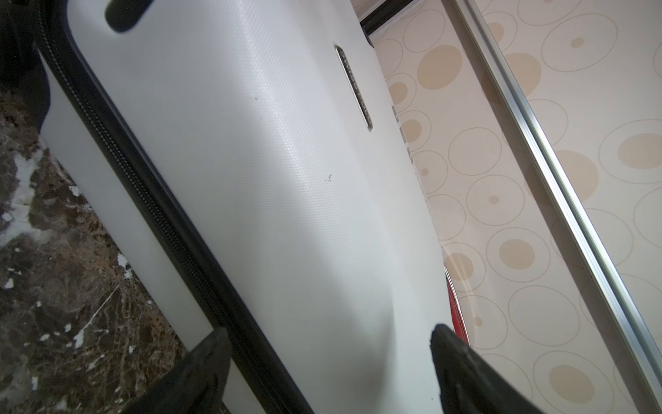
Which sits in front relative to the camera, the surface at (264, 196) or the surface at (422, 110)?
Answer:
The surface at (264, 196) is closest.
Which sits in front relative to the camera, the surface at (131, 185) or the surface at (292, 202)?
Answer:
The surface at (292, 202) is closest.
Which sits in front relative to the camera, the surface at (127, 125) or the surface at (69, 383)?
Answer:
The surface at (127, 125) is closest.
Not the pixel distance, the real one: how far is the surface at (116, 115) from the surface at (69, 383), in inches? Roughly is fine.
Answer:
Just about 7 inches.
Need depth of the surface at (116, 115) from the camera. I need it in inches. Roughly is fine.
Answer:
Its depth is about 4 inches.
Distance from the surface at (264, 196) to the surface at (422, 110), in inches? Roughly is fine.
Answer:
They're about 24 inches apart.
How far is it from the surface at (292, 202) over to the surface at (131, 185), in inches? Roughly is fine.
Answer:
~4 inches
